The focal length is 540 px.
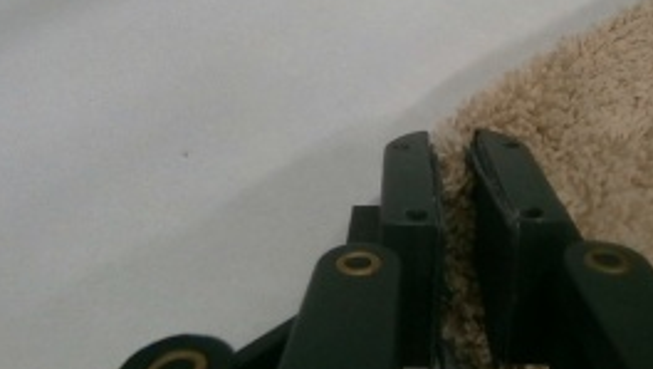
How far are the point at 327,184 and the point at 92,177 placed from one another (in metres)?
0.045

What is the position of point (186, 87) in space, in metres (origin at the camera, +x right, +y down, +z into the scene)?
(-0.029, -0.021, 0.117)

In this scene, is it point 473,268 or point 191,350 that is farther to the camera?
point 473,268

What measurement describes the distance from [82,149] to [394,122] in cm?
6.3

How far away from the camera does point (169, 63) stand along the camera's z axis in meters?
0.119

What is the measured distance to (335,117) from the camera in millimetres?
118

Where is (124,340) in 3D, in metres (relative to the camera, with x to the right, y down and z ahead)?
(-0.034, 0.026, 0.098)

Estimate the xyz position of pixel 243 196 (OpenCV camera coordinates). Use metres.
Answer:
(-0.016, 0.002, 0.109)

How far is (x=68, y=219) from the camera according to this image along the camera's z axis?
0.104 metres

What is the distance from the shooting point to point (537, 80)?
0.337ft

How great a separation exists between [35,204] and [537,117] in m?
0.095

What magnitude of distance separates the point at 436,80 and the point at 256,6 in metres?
0.046

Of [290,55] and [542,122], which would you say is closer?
[542,122]

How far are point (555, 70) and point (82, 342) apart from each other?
0.330ft

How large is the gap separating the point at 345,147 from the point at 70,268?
2.19 inches

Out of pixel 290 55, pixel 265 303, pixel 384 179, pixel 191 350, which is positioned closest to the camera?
pixel 191 350

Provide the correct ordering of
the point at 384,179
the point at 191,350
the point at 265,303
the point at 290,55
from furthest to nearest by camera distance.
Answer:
1. the point at 290,55
2. the point at 265,303
3. the point at 384,179
4. the point at 191,350

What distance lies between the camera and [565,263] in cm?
6.1

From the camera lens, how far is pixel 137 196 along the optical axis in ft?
0.351

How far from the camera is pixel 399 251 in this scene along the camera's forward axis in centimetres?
7.0

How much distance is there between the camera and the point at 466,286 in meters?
0.087

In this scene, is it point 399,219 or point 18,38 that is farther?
point 18,38

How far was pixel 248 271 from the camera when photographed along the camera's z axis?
0.104 meters
